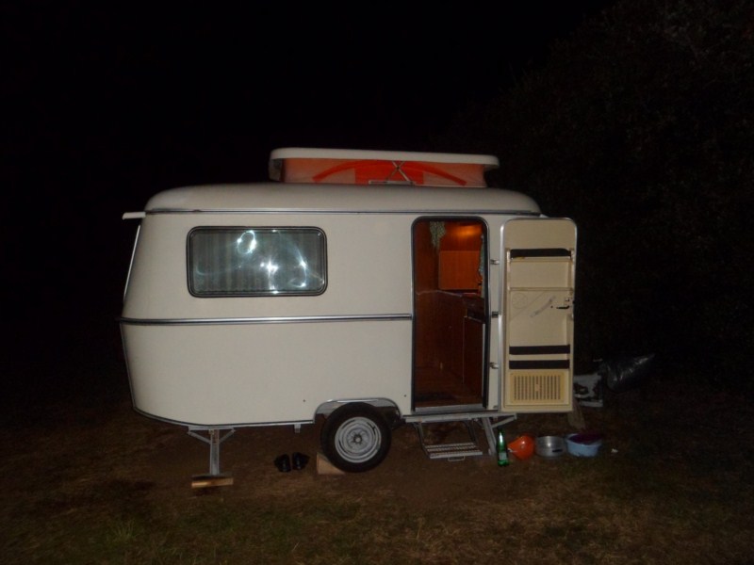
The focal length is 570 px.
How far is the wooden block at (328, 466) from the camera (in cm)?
447.9
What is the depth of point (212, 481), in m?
4.222
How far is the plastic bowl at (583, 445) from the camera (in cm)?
490.1
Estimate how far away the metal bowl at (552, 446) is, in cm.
490.4
